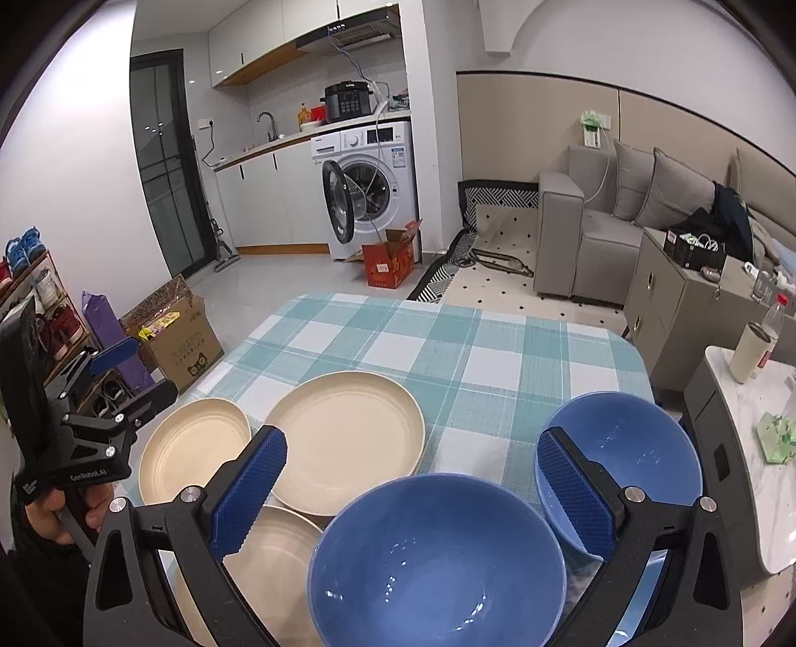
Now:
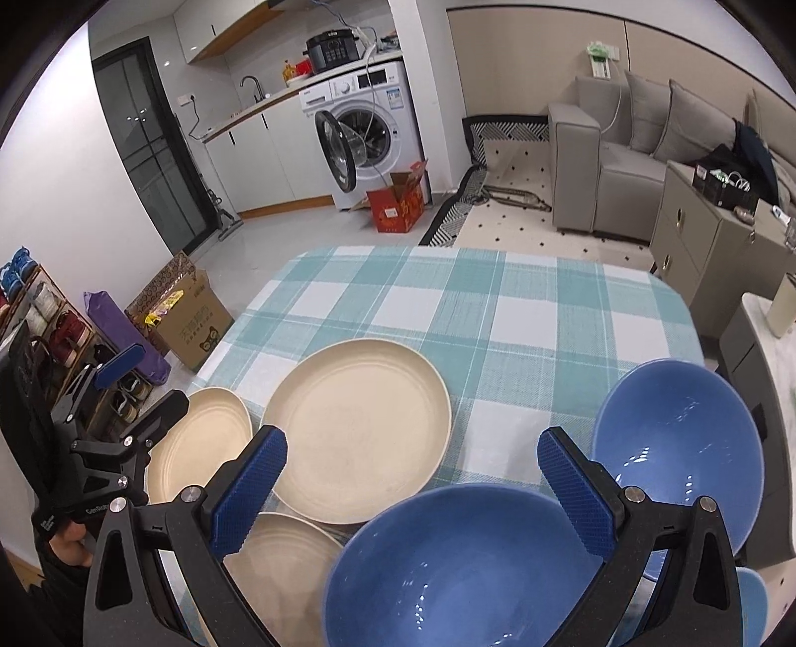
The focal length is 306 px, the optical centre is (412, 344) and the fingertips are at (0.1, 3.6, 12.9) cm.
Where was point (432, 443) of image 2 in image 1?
[407, 459]
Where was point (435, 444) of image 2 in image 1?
[409, 460]
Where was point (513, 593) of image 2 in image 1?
[474, 587]
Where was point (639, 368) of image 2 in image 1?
[579, 397]
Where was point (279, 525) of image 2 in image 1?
[270, 517]
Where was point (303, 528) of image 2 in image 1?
[291, 520]
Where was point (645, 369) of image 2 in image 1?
[585, 398]
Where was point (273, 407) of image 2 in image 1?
[271, 420]
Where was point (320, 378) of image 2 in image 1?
[315, 400]
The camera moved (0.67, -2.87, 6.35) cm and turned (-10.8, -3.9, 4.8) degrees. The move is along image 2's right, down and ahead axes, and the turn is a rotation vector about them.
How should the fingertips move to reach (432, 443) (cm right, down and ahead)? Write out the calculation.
Match in image 1: (407, 459)
Lens distortion: small
With the camera's turn undone = (407, 459) rotated by (10.8, 3.9, -4.8) degrees = (434, 396)
Parallax in y = 396 − 443 = -47 px
Pixels from centre = 396 − 344 = 52 px
Depth = (focal length × move down − pixels from centre × move ahead) ÷ parallax = (306 × (-2.87) − 52 × 6.35) ÷ (-47) = (-878.22 − 330.2) ÷ (-47) = -1208.42 ÷ (-47) = 25.7 cm
Right of the camera ≈ 1.7 cm
Down from the camera ≈ 8.6 cm
From the fingertips = (right, down, depth) − fingertips = (1.7, 8.6, 25.7) − (0.1, 3.6, 12.9) = (1.6, 5.0, 12.8) cm
Between the fingers? no
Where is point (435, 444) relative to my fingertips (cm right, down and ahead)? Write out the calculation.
Match in image 1: (409, 460)
Lens distortion: small
With the camera's turn undone = (409, 460) rotated by (10.8, 3.9, -4.8) degrees = (436, 397)
Parallax in y = 397 − 444 = -47 px
Pixels from centre = 397 − 344 = 53 px
Depth = (focal length × move down − pixels from centre × move ahead) ÷ parallax = (306 × (-2.87) − 53 × 6.35) ÷ (-47) = (-878.22 − 336.55) ÷ (-47) = -1214.77 ÷ (-47) = 25.8 cm
Right of the camera ≈ 2.0 cm
Down from the camera ≈ 8.7 cm
From the fingertips = (right, down, depth) − fingertips = (2.0, 8.7, 25.8) − (0.1, 3.6, 12.9) = (1.9, 5.1, 12.9) cm
Between the fingers? no
